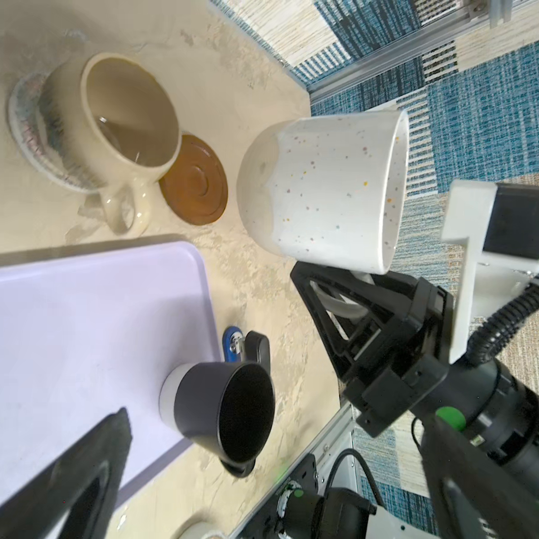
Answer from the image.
<question>Compute the x-y correction (tool frame, no approach) needed to point the gripper at the speckled white mug at (x=323, y=167). Measure in centimeters.</question>
<answer>2.7 right; 5.8 up</answer>
<question>Whether the lilac plastic tray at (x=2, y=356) is to the gripper's right. True or false?</question>
<answer>False.</answer>
<question>How far away does the lilac plastic tray sit from the point where this was shot? Measure in centimeters.</question>
<answer>23.1</answer>
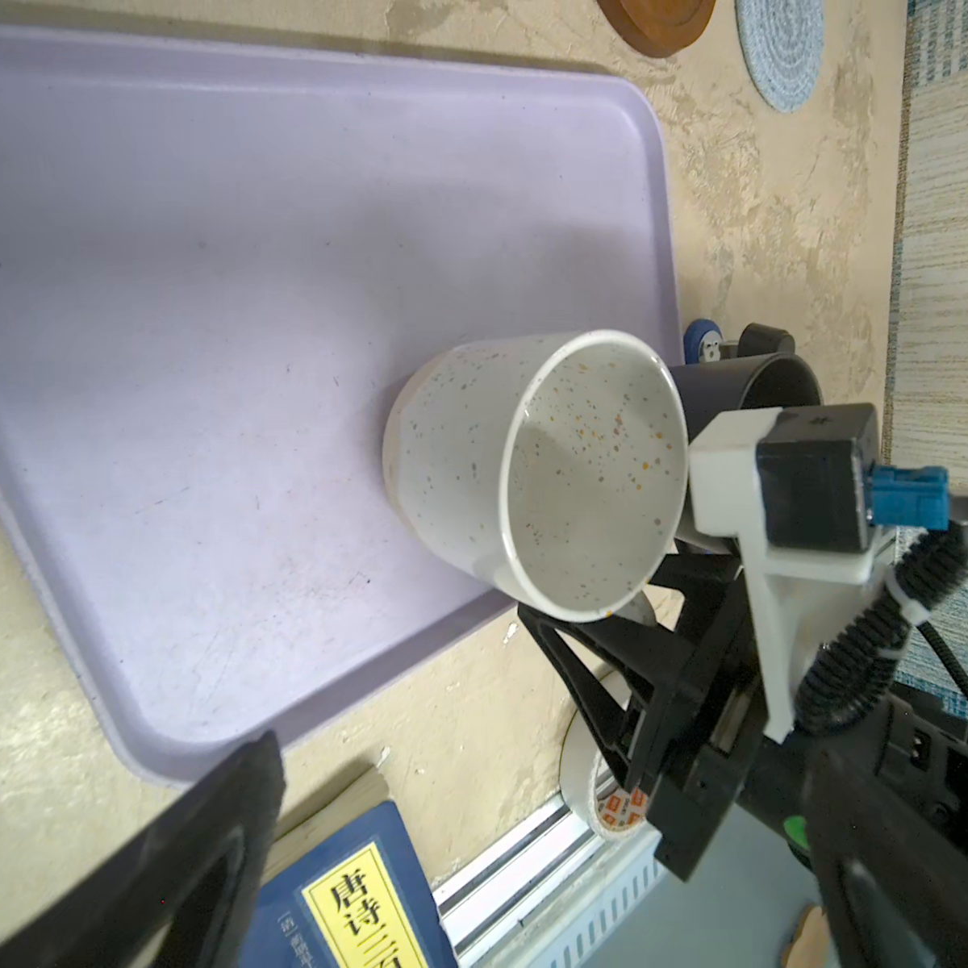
<question>Compute the x-y correction (tool frame, no approach) needed to point the gripper at the tray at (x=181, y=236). Measure in centimeters.</question>
<answer>11.4 left; 7.2 up</answer>
<question>Whether the speckled white ceramic mug is to the gripper's right. True or false?</question>
<answer>False.</answer>
<question>How far away does the speckled white ceramic mug sit from the point where this was shot? Measure in centimeters.</question>
<answer>15.7</answer>
